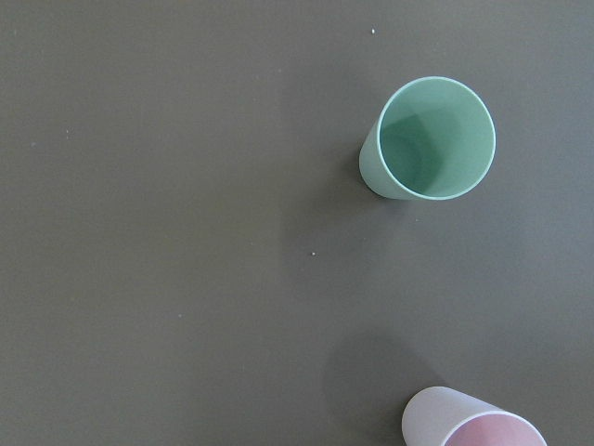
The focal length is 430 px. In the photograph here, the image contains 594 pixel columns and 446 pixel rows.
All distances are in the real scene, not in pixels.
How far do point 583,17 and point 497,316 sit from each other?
0.27 m

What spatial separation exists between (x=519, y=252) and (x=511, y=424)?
13.5 centimetres

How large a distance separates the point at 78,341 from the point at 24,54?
0.22 m

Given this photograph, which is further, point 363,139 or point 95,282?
point 363,139

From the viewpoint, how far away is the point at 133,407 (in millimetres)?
313

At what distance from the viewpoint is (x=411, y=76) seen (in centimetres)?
35.2

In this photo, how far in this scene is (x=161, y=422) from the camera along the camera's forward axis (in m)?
0.32

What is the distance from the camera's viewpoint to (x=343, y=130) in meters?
0.34

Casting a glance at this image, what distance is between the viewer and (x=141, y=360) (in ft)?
1.04

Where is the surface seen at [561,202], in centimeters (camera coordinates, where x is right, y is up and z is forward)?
(22.1, 2.0, 36.1)

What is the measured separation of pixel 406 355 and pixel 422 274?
2.54 inches

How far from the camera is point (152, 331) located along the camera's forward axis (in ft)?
1.04

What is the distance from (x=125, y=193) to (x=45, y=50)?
0.12 metres

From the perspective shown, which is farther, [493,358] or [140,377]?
[493,358]

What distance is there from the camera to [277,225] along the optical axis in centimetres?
33.3

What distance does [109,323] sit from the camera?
0.32 m

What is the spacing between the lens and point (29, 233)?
0.31m

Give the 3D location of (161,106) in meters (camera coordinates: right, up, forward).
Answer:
(-0.104, 0.090, 0.328)

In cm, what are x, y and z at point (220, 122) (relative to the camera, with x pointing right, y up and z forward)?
(-5.9, 8.0, 33.2)

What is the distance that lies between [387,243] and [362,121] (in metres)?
0.10

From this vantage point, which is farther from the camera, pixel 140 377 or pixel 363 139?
pixel 363 139
